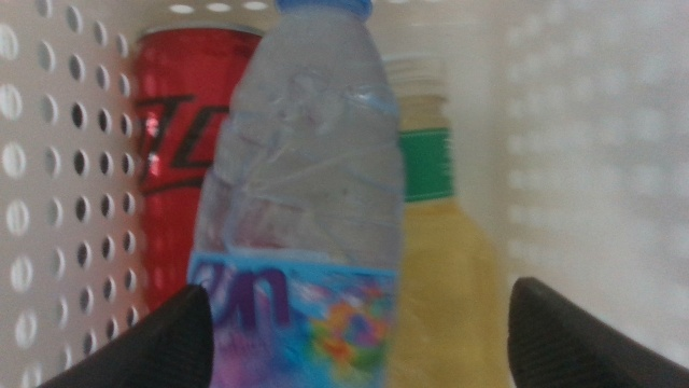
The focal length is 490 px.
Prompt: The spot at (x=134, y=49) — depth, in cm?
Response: Its depth is about 20.6 centimetres.

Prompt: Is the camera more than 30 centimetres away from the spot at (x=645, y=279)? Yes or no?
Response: no

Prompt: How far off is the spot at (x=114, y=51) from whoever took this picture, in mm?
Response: Roughly 193 millimetres.

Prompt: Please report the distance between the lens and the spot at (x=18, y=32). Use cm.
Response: The spot at (x=18, y=32) sits about 14.3 centimetres away.

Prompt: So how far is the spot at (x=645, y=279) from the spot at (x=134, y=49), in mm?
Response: I get 207 millimetres.

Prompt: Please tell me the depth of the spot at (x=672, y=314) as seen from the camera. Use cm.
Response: Somewhere near 13.7 centimetres.

